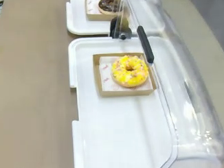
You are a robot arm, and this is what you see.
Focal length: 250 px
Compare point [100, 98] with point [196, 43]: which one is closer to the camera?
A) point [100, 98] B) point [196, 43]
A) point [100, 98]
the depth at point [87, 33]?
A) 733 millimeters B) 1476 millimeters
A) 733 millimeters
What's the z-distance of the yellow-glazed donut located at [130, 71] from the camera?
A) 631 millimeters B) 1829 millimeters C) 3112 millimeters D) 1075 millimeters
A) 631 millimeters
